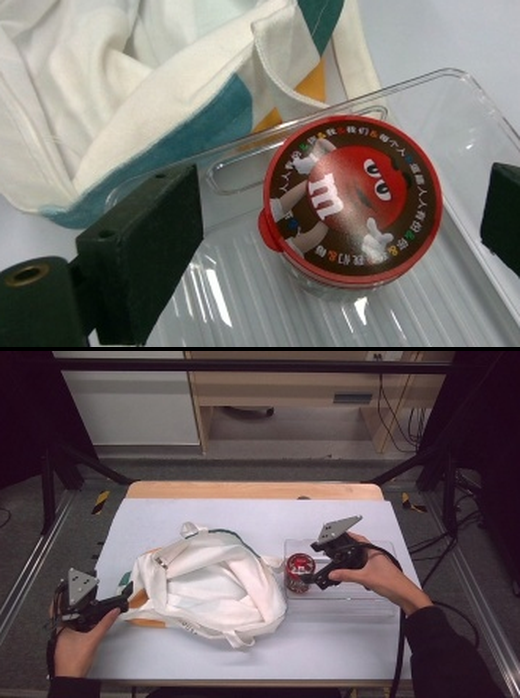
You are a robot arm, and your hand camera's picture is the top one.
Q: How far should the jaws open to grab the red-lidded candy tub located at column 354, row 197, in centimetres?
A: 6.3 cm
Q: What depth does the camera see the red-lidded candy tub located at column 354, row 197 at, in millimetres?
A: 119 mm
